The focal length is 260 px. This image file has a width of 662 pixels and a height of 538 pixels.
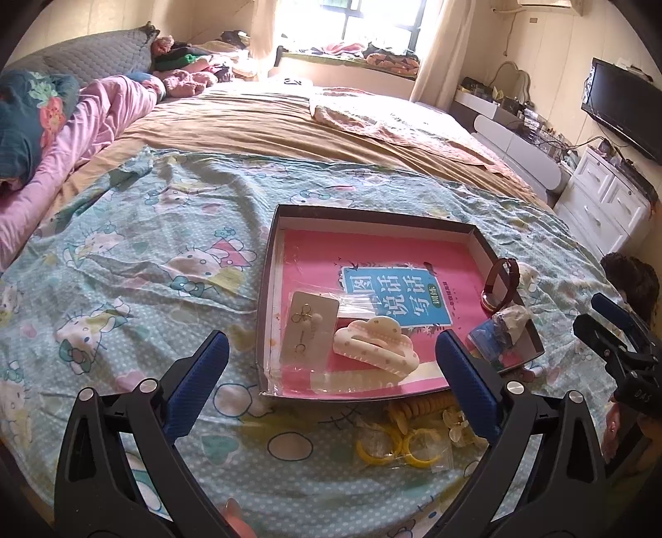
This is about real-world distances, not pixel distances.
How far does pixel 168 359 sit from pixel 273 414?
104mm

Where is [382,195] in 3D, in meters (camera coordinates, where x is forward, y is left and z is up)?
(0.437, -0.091, 0.121)

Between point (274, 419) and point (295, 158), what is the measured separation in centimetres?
48.6

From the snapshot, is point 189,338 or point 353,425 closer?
point 353,425

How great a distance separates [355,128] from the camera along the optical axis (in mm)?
684

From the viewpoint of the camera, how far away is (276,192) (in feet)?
1.31

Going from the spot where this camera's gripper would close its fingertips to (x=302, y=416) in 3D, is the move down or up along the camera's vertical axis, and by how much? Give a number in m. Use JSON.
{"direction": "down", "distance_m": 0.087}

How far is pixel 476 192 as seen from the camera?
542 millimetres

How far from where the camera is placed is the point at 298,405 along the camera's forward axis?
7.21 inches

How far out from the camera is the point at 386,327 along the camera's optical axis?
0.21 m

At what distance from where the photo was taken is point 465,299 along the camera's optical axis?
293mm

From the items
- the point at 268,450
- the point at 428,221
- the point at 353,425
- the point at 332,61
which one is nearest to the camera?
the point at 268,450

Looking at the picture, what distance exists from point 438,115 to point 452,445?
168.5cm

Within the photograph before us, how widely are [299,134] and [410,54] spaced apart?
247.1 cm

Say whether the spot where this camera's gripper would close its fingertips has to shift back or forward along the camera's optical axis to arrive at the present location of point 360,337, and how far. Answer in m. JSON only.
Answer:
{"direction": "forward", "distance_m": 0.080}

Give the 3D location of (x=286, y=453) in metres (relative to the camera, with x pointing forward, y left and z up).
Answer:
(0.151, 0.034, -0.142)

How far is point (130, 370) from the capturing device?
158 millimetres

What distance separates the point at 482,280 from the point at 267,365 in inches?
12.08

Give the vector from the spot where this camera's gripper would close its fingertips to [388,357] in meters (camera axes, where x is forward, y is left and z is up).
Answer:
(0.067, -0.048, -0.042)

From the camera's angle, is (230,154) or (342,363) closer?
(342,363)

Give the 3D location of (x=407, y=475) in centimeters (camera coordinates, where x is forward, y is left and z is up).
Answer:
(14.6, -6.2, -17.0)

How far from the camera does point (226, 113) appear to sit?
737mm

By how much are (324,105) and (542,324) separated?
825 mm

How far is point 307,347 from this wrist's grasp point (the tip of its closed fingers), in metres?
0.08

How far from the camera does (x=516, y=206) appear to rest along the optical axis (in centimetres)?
53.9

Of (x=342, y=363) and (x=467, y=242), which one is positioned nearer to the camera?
(x=342, y=363)

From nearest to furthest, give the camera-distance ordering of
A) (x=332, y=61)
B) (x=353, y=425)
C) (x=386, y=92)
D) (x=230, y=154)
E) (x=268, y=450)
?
1. (x=268, y=450)
2. (x=353, y=425)
3. (x=230, y=154)
4. (x=332, y=61)
5. (x=386, y=92)
